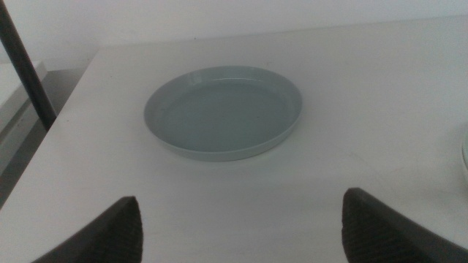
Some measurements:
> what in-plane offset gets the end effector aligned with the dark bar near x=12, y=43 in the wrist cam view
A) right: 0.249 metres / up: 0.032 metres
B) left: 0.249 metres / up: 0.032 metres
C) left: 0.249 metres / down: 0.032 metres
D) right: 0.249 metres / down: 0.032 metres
B
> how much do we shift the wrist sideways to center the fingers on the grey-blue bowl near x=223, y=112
left: 0.016 metres
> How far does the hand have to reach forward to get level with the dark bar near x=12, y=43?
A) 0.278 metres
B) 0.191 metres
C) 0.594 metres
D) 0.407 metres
A
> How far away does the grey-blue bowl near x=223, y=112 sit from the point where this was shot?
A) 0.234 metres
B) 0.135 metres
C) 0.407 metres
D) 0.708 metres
C
